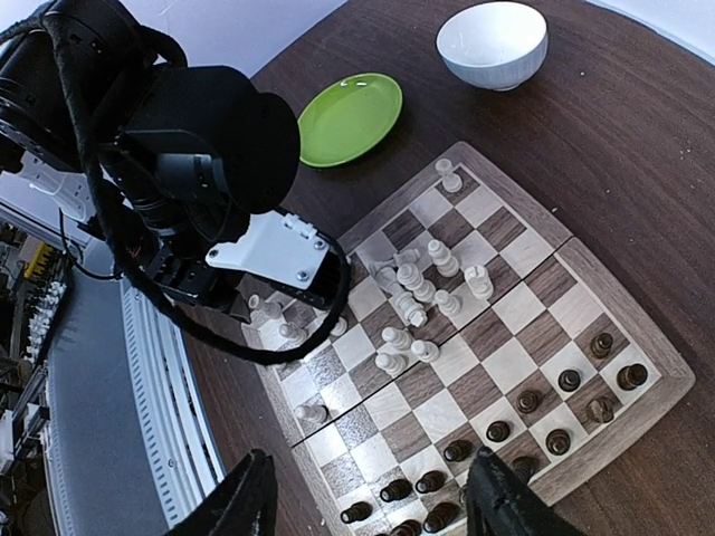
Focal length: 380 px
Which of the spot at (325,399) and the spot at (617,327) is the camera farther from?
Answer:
spot at (325,399)
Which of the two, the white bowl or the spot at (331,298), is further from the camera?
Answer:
white bowl
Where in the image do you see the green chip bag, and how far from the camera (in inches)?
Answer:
not in view
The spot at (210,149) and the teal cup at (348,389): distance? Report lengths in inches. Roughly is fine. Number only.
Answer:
teal cup not found
